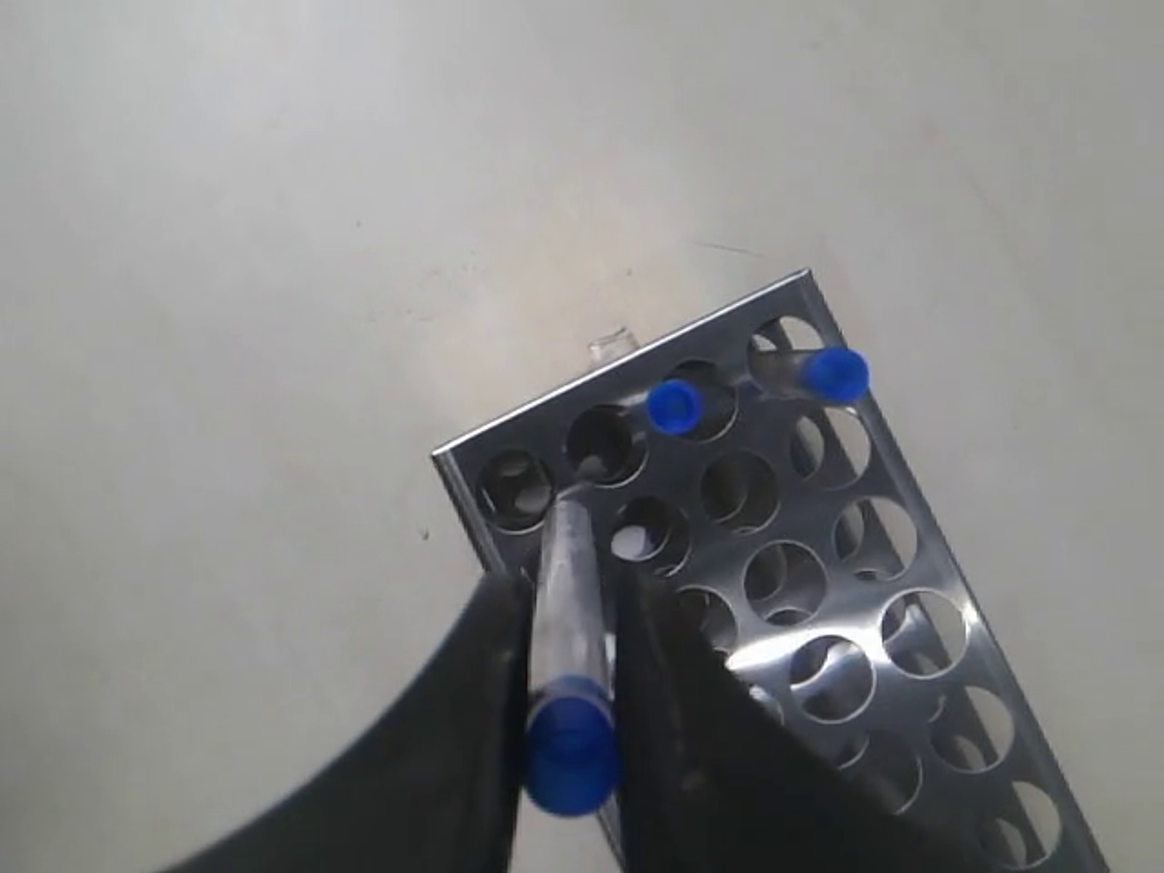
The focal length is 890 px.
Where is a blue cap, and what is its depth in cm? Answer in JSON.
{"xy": [833, 373], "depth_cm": 19.4}
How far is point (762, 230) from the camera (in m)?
0.32
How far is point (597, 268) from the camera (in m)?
0.32
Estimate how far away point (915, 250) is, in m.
0.32
